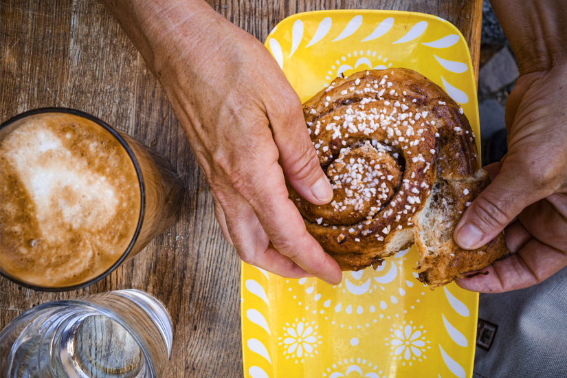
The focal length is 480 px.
[request] Hey, how wide's the cinnamon bun seen at [395, 173]?
[reply] 5 inches
[request] How far away does the cinnamon bun seen at [395, 173] sit from the point where this was shot?
[reply] 10 inches
